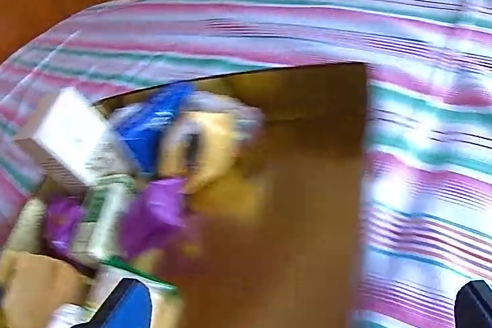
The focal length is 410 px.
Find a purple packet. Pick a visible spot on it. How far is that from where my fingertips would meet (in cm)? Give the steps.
Where the fingertips would meet: at (305, 278), depth ≈ 12.9 cm
Purple packet: at (151, 222), depth ≈ 25.0 cm
Ahead = object depth − fingertip depth = 25.0 − 12.9 = 12.1 cm
Right of the fingertips ≈ -9.8 cm
Down from the fingertips ≈ 0.0 cm
Straight-line distance = √(ahead² + right² + down²) = √(12.1² + (-9.8)² + 0.0²) = 15.6 cm
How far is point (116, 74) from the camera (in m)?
0.493
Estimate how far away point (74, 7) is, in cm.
91.8
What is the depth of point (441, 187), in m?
0.265
